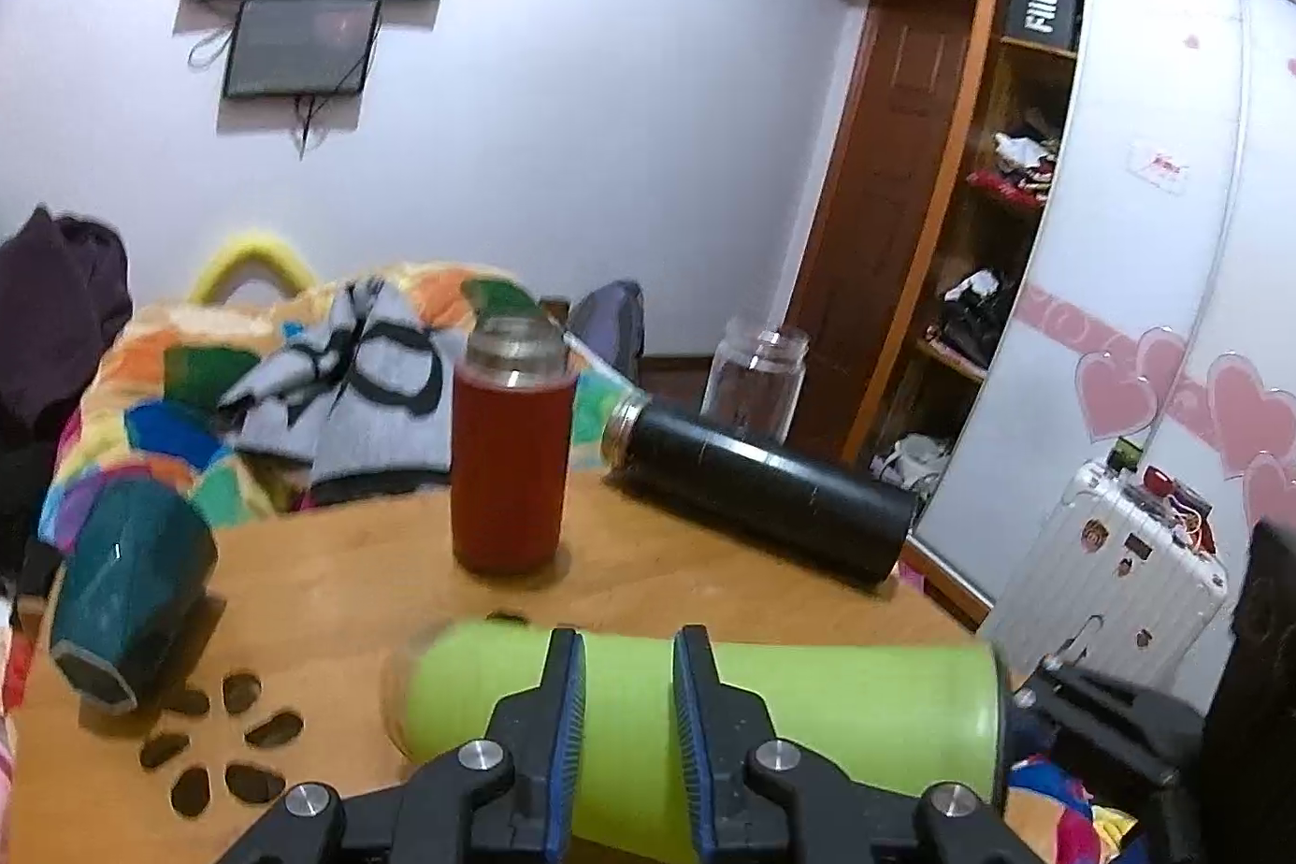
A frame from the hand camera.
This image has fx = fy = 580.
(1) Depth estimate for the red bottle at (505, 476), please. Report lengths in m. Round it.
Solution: 0.27m
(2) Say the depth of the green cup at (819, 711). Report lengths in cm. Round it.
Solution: 11cm
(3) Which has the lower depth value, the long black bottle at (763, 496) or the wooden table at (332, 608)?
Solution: the wooden table
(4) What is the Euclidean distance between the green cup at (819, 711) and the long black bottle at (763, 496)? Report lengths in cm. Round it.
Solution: 25cm
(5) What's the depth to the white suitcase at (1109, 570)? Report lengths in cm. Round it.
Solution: 69cm
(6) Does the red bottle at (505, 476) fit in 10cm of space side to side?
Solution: yes
